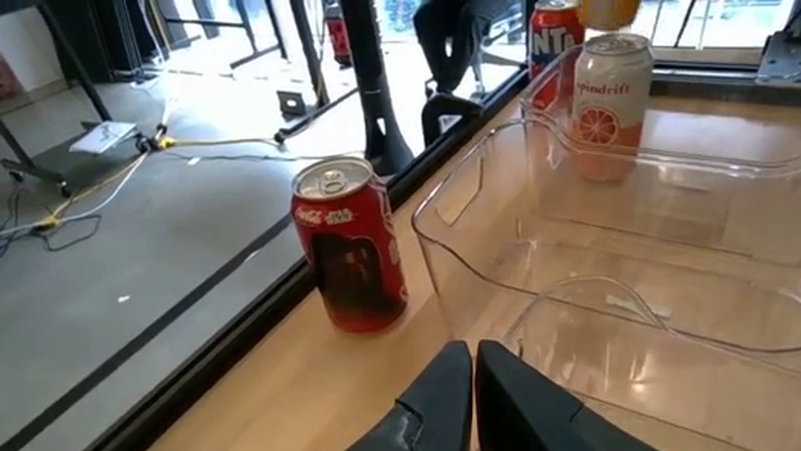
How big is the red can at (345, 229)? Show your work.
Physical size: about 12.8 cm
Edges: (328, 159), (371, 331)
Size in the image = sqrt((371 - 328)^2 + (331 - 159)^2) = 177 px
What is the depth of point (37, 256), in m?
2.348
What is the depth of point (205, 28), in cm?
436.4
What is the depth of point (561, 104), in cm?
51.0
